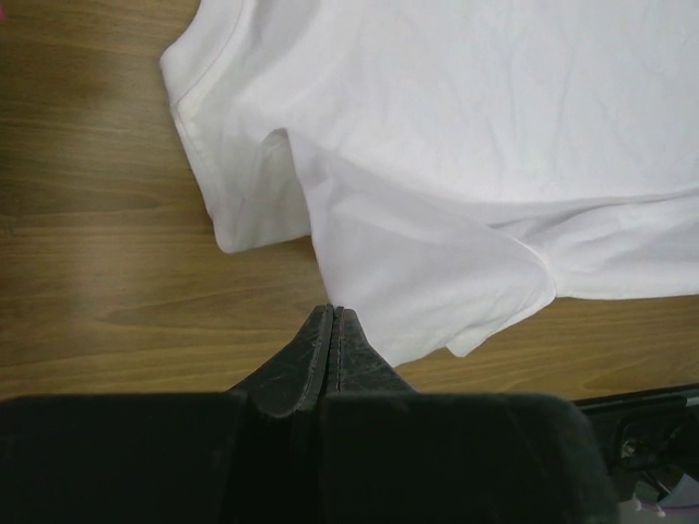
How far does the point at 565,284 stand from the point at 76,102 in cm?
36.5

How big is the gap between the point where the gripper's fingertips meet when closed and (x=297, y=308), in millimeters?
157

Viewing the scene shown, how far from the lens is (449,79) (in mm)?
290

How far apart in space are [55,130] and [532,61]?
1.030 feet

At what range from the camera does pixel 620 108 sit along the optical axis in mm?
350

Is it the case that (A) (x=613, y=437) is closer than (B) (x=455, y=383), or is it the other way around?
(B) (x=455, y=383)

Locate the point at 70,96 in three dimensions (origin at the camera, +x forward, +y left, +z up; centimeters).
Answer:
(22.6, 15.1, 9.2)

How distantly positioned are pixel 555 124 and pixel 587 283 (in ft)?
0.446

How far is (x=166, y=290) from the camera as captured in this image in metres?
0.269

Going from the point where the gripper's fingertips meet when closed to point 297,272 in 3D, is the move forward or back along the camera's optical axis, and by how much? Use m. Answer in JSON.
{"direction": "forward", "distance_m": 0.146}

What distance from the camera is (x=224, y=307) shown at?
284 millimetres

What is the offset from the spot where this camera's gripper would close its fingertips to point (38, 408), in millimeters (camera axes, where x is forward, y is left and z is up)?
(-117, 19, 5)

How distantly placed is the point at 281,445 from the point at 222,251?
0.790ft

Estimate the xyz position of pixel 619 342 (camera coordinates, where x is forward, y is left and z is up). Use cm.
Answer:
(43.4, -27.4, -7.6)

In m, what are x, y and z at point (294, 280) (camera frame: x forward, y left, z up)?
(0.296, 0.040, -0.008)

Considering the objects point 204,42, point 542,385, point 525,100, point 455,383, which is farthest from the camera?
point 542,385

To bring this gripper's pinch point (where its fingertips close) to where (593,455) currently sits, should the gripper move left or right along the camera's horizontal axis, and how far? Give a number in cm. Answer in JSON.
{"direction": "right", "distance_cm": 2.4}

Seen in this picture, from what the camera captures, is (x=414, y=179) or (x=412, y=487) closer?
(x=412, y=487)

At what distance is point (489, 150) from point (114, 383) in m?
0.303

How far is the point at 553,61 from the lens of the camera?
1.040ft

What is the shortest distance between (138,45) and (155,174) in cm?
6.9

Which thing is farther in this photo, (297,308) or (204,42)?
(297,308)

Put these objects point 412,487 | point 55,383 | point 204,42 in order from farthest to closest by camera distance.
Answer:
point 55,383, point 204,42, point 412,487

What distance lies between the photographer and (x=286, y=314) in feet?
0.987

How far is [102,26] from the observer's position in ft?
0.729

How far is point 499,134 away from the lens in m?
0.313

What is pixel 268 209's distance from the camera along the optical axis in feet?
0.882
